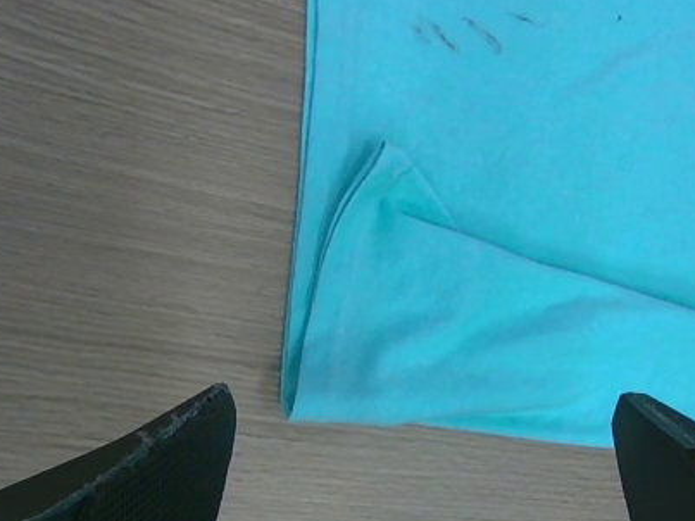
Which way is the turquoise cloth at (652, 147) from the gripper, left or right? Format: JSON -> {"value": "right"}
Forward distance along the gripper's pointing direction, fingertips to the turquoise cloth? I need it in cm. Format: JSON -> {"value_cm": 22.5}
